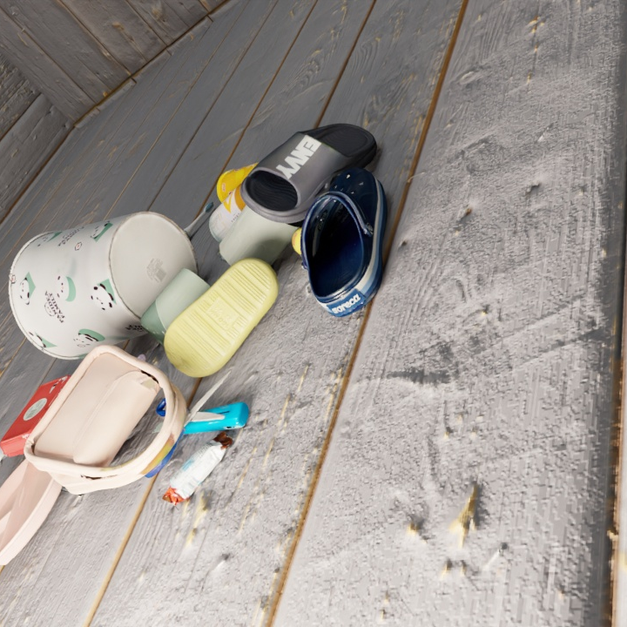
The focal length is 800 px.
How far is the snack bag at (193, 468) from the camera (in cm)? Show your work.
Edge pixels: (226, 432), (166, 501)
Physical size parallel to the image plane ≈ 10.4 cm
Apparent size = √((226 − 166)² + (501 − 432)²) = 91 px
Distance = focal length × physical size / apparent size = 800 × 10.4 / 91 = 91.4 cm
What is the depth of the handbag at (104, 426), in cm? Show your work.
Edge pixels: (154, 366), (67, 491)
Physical size parallel to the image plane ≈ 19.6 cm
Apparent size = √((154 − 67)² + (491 − 366)²) = 152 px
Distance = focal length × physical size / apparent size = 800 × 19.6 / 152 = 103.2 cm
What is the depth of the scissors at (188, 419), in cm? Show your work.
Edge pixels: (229, 371), (152, 477)
Physical size parallel to the image plane ≈ 16.1 cm
Apparent size = √((229 − 152)² + (477 − 371)²) = 131 px
Distance = focal length × physical size / apparent size = 800 × 16.1 / 131 = 98.3 cm
